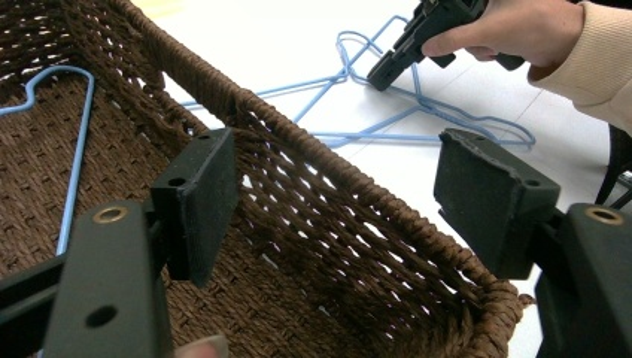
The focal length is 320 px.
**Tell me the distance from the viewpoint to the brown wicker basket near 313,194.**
16.0 cm

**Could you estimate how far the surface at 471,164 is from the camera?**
9.4 cm

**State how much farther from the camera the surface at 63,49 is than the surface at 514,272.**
20.7 cm

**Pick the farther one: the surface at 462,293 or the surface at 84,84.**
the surface at 84,84

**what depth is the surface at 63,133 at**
25.7 cm

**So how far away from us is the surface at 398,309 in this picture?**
15.5 cm

